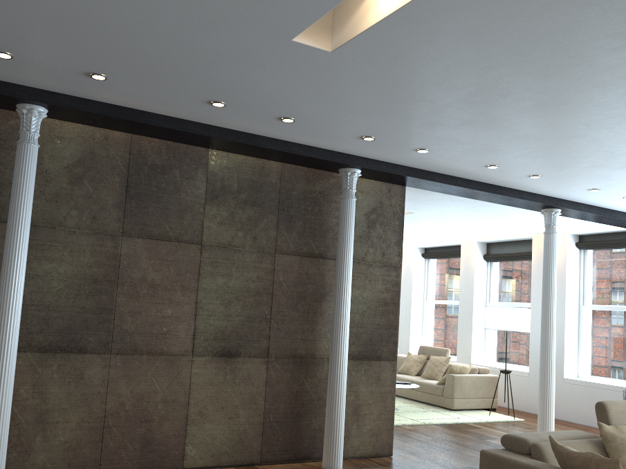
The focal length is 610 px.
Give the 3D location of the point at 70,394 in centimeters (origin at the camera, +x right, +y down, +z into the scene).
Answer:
(-197, 130, 493)

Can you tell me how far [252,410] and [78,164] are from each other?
2699 millimetres

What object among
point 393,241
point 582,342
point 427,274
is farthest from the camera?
point 427,274

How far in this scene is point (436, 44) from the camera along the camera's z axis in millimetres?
3457

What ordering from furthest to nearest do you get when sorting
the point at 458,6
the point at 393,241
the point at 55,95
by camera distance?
the point at 393,241 → the point at 55,95 → the point at 458,6

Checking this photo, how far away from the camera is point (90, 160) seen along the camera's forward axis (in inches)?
203

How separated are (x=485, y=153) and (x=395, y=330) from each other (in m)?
2.13

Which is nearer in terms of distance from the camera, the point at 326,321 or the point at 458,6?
the point at 458,6

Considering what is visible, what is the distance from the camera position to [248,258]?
580 cm

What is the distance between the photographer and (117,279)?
5.18 metres

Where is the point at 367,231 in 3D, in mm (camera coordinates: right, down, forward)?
(577, -32, 6505)

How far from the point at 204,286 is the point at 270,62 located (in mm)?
2425

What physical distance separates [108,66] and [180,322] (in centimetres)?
235

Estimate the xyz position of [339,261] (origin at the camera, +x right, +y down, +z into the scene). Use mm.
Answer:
(256, 268, 6009)

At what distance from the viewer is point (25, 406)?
15.6 feet

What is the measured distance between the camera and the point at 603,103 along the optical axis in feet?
13.8

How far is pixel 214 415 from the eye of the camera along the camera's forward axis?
217 inches

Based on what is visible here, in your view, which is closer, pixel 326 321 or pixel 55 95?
pixel 55 95

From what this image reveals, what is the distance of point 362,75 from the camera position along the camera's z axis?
3.97 meters

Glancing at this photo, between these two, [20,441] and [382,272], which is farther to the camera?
[382,272]

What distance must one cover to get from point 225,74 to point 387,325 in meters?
3.47

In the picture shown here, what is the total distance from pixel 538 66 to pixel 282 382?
144 inches

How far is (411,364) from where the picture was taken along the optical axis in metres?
11.5
